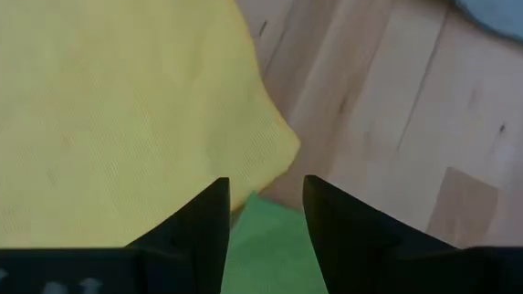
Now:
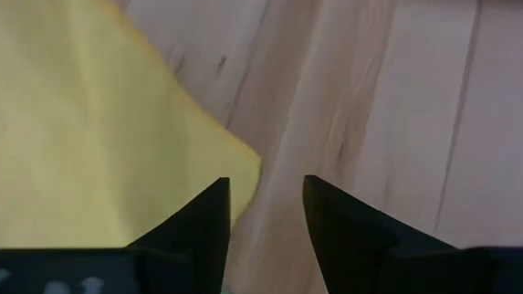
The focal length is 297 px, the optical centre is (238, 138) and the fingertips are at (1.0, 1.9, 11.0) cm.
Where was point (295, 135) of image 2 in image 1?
[311, 93]
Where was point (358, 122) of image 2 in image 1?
[355, 90]
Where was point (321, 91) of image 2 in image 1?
[334, 63]
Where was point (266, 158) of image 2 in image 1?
[289, 107]
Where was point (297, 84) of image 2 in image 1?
[317, 54]
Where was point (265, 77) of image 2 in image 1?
[295, 43]
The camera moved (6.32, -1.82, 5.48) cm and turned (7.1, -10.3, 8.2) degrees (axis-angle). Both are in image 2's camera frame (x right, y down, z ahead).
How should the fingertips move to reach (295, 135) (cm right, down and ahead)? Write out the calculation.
In image 1: (311, 93)
Lens distortion: small
Without the rotation = (311, 93) rotated by (-7.1, 10.3, -8.2) degrees = (364, 114)
Disparity in x = 364 - 295 = 69 px
Pixels from centre = 364 - 238 = 126 px
Depth = (focal length × move right - pixels from centre × move ahead) / disparity = (297 × 6.32 - 126 × 5.48) / 69 = (1877.04 - 690.48) / 69 = 1186.56 / 69 = 17.2 cm
Right of the camera = (x - centre x) × depth / focal length = (295 - 238) × 17.2 / 297 = 3.3 cm
Down from the camera = (y - centre y) × depth / focal length = (135 - 138) × 17.2 / 297 = -0.2 cm
Offset = (right, down, depth) - fingertips = (3.3, -0.2, 17.2) - (1.0, 1.9, 11.0) = (2.3, -2.1, 6.2) cm
Between the fingers? no
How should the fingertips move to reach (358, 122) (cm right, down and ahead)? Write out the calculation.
In image 1: (355, 90)
Lens distortion: small
Without the rotation = (355, 90) rotated by (-7.1, 10.3, -8.2) degrees = (413, 103)
Disparity in x = 413 - 358 = 55 px
Pixels from centre = 413 - 238 = 175 px
Depth = (focal length × move right - pixels from centre × move ahead) / disparity = (297 × 6.32 - 175 × 5.48) / 55 = (1877.04 - 959) / 55 = 918.04 / 55 = 16.7 cm
Right of the camera = (x - centre x) × depth / focal length = (358 - 238) × 16.7 / 297 = 6.7 cm
Down from the camera = (y - centre y) × depth / focal length = (122 - 138) × 16.7 / 297 = -0.9 cm
Offset = (right, down, depth) - fingertips = (6.7, -0.9, 16.7) - (1.0, 1.9, 11.0) = (5.7, -2.8, 5.7) cm
Between the fingers? no
